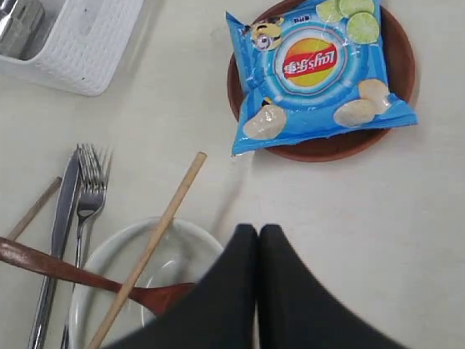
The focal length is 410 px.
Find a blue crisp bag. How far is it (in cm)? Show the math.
Position in the image: (312, 63)
Edges: (302, 4), (324, 136)
Apparent size = √((324 − 302)² + (136 − 4)²) = 134 px
Real size ≈ 10.6 cm
Depth = focal length × real size ÷ apparent size = 410 × 10.6 ÷ 134 = 32.4 cm
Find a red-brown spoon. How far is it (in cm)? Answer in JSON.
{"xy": [12, 252], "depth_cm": 28.4}
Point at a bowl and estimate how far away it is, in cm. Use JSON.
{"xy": [187, 250], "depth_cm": 32.0}
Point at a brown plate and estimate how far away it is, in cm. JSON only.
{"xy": [337, 147], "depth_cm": 31.4}
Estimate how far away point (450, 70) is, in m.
0.322
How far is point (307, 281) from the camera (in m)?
0.084
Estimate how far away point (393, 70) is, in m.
0.322
